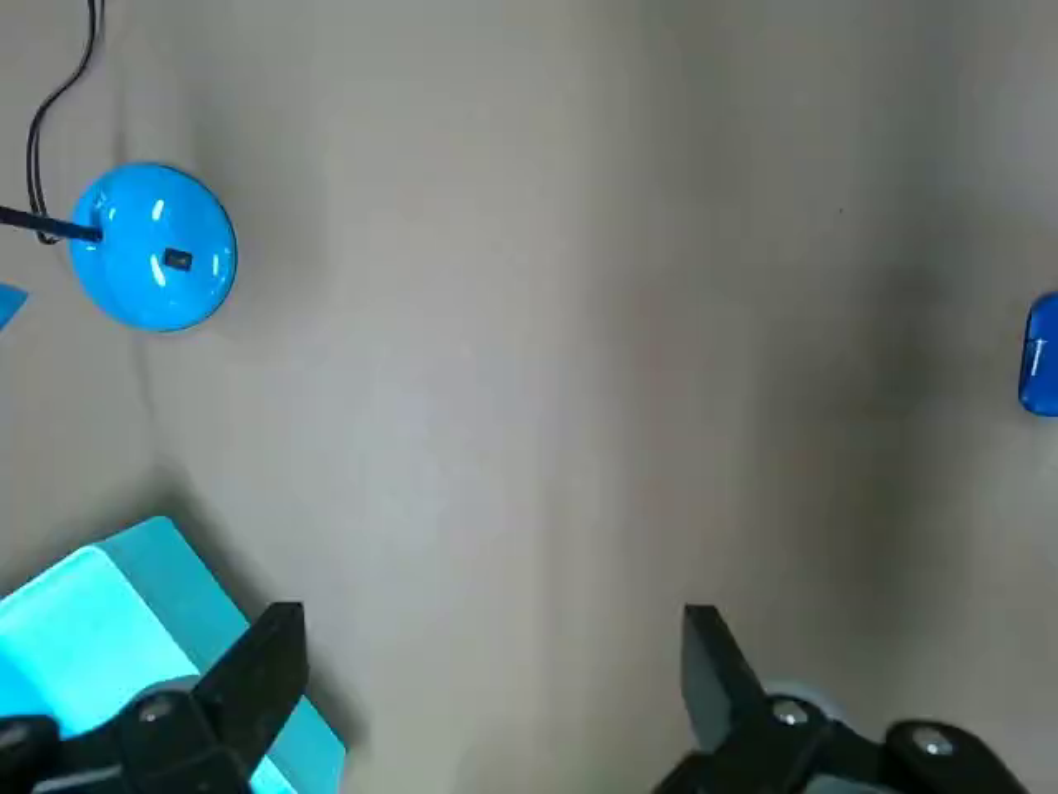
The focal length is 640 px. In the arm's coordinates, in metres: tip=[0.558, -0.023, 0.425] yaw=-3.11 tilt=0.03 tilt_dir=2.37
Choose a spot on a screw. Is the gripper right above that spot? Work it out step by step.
Screw: pixel (928, 736)
Where the gripper would land: (520, 391)
Gap right in the picture ≈ 0.064 m
Gap up in the picture ≈ 0.014 m, ignoring height (the point only appears below the landing spot because of the viewpoint)
Picture right, in the arm's axes = (cos(yaw), sin(yaw)) = (cos(-3.11), sin(-3.11)) = (-1.000, -0.032)
Picture up, in the arm's axes = (-sin(yaw), cos(yaw)) = (0.032, -1.000)
Move = gap right * picture right + gap up * picture up = 0.064 * (-1.000, -0.032) + 0.014 * (0.032, -1.000) = (-0.064, -0.016) m
New position = tip + move = (0.558, -0.023) + (-0.064, -0.016) = (0.494, -0.039) m
Length of the move = sqrt((-0.064)^2 + (-0.016)^2) = 0.066 m
Lined up (within 0.02 m)? 0.066 >= 0.02, so no
